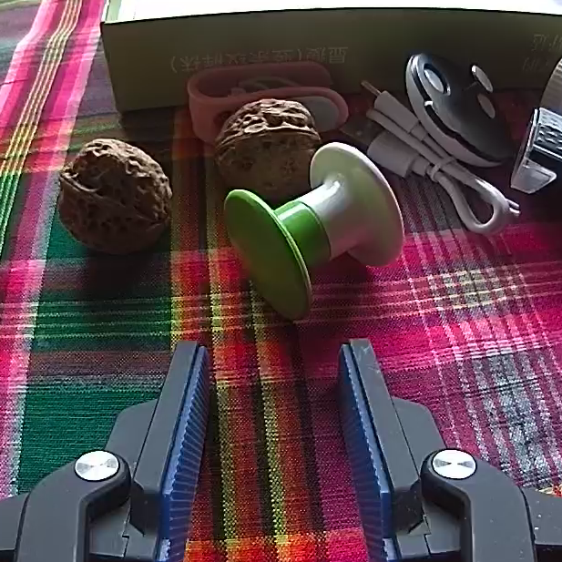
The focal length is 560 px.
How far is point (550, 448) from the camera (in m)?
0.112
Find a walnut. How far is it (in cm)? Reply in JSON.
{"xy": [112, 187], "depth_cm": 13.7}
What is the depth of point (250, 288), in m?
0.145
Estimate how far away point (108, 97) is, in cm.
19.9
